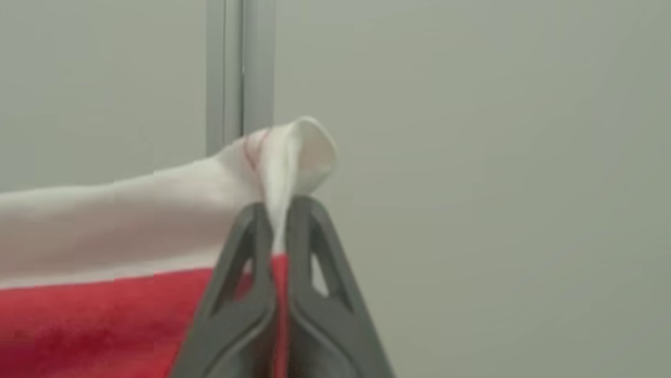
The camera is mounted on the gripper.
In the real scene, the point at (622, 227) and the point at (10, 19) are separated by 26.8 in, point to point.
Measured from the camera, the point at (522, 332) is 24.5 in away.
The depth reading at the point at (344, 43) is 24.3 in.
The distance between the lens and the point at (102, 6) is 25.4 in.
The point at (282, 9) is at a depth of 24.4 in.
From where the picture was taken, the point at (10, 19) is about 25.9 in away.
